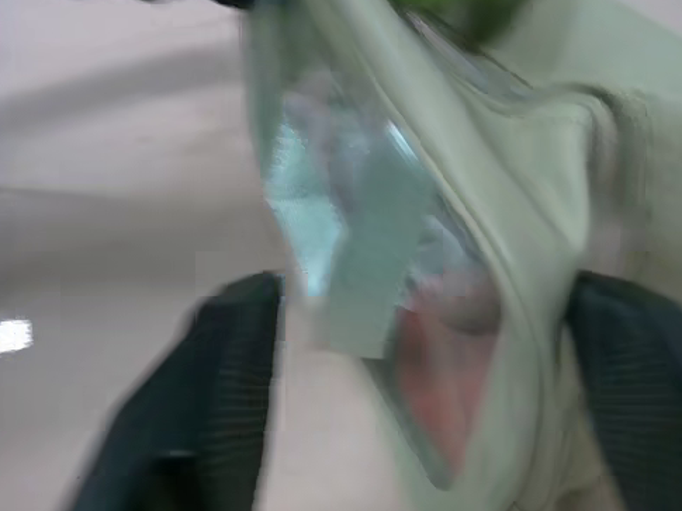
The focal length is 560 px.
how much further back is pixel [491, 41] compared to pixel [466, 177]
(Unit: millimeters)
Pixel [491, 41] is more remote from the camera than pixel [466, 177] by 38 mm.

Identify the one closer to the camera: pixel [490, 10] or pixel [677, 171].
Of the two, pixel [490, 10] and pixel [677, 171], the one nearest the camera is pixel [677, 171].

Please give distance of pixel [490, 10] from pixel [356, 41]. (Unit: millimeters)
The segment joining pixel [490, 10] and pixel [356, 41] has a length of 36 mm.

